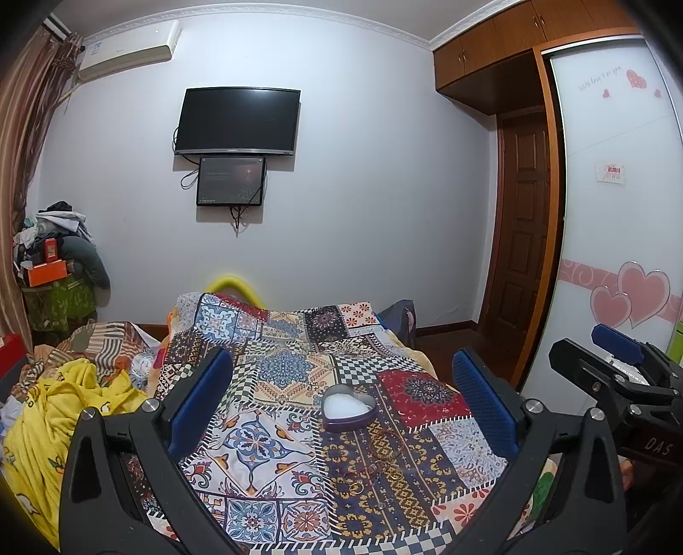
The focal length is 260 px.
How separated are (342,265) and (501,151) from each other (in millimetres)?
1730

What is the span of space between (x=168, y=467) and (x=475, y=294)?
254.3cm

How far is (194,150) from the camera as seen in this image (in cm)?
120.9

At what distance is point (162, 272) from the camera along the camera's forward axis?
1363 millimetres

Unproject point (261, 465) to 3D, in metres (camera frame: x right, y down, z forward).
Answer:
(-0.108, 0.251, 0.267)

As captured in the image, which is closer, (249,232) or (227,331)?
(227,331)

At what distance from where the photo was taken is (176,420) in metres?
0.064

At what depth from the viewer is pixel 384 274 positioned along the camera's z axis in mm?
1859

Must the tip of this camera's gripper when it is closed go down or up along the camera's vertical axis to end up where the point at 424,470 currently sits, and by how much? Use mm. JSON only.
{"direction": "down", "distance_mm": 251}

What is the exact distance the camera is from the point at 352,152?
1.579 meters

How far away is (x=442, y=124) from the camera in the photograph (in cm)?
172.6

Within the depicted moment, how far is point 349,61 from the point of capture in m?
1.397

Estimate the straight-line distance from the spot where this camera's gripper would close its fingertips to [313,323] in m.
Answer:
0.864

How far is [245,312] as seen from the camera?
850 mm

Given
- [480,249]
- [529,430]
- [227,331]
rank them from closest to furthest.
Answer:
[529,430] < [227,331] < [480,249]

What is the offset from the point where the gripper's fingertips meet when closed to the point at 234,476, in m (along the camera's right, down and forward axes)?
(-0.137, 0.220, 0.108)

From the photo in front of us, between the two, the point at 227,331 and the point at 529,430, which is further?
the point at 227,331

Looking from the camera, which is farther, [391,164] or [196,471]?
[391,164]

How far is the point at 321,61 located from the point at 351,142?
26.03 inches

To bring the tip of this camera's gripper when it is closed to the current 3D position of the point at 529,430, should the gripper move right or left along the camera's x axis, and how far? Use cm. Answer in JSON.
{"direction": "right", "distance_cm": 5.8}

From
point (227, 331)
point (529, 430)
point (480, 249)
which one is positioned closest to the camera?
point (529, 430)

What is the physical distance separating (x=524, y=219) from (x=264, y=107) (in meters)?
2.030

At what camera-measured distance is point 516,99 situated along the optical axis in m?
1.347

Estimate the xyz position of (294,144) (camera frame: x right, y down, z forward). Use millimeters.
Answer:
(-283, -773, 1402)

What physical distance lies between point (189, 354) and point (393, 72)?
6.891ft

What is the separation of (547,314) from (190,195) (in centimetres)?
206.0

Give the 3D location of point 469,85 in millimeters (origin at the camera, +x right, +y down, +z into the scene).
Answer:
(941, -1401, 1395)
